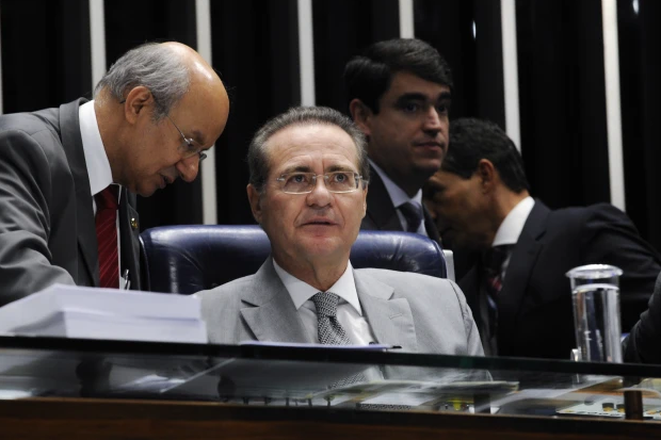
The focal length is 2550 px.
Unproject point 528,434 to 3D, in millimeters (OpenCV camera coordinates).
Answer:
(233, 252, 2999)

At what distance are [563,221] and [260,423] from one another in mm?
5309

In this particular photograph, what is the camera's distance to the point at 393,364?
2.84 meters

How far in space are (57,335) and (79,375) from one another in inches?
2.3

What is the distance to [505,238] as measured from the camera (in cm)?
841

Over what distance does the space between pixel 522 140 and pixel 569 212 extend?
1543mm

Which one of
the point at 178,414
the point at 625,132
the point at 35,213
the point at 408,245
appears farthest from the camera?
the point at 625,132

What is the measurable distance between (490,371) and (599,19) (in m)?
6.78

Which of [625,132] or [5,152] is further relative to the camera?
[625,132]

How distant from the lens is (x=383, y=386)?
2953mm

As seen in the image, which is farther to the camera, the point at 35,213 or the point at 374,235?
the point at 374,235

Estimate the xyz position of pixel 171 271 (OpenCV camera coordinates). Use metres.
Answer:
(-0.34, 0.11, 5.41)

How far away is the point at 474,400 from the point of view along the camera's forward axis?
3048mm

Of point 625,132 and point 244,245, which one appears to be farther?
point 625,132

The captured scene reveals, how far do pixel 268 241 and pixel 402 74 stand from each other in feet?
8.56

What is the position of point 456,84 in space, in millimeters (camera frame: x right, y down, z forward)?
(477, -512, 9645)

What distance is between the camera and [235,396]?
289cm

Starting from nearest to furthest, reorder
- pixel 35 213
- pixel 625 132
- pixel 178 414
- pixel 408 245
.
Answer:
1. pixel 178 414
2. pixel 35 213
3. pixel 408 245
4. pixel 625 132

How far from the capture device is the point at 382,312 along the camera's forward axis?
201 inches

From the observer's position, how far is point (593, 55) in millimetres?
9574

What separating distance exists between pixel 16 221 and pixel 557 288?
330 centimetres

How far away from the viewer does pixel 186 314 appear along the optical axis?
9.76ft

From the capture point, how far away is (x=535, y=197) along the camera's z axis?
963cm
